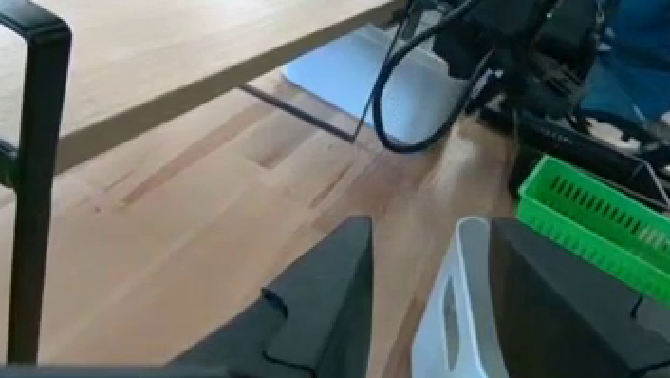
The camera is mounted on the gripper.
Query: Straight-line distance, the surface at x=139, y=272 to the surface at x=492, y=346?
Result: roughly 0.206 meters
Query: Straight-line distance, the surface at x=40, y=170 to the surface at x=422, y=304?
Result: roughly 0.290 meters
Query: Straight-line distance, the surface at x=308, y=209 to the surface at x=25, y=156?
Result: roughly 0.303 meters
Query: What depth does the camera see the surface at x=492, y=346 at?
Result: I'd estimate 0.367 meters.
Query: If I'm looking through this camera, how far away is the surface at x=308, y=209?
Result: I'd say 0.452 meters.
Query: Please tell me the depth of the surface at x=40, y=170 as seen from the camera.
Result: Its depth is about 0.157 meters.
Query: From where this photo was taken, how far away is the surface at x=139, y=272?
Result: It's about 0.348 meters away.
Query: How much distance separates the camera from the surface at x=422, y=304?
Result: Close to 0.404 meters.
